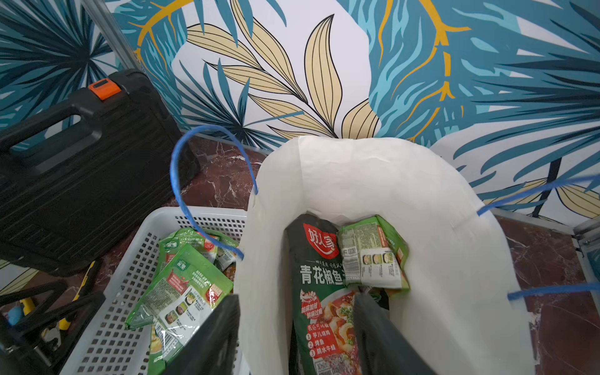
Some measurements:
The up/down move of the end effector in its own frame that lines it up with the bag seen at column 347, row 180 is 0.064 m down.
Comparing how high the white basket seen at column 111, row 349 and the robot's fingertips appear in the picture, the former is lower.
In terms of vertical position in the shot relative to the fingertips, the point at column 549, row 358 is further down.
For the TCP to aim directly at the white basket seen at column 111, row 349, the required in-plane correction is 0.307 m to the left and 0.298 m down.
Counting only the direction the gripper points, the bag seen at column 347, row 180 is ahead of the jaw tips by 0.257 m.
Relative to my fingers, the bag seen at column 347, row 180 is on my right.
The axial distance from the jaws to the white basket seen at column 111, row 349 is 0.134 m.
